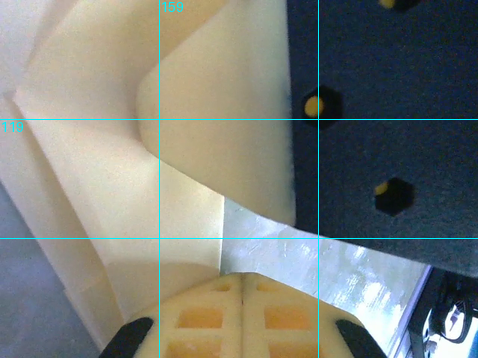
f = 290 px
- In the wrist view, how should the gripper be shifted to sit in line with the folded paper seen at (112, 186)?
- Shift it 1.1 inches to the left and 1.5 inches up.
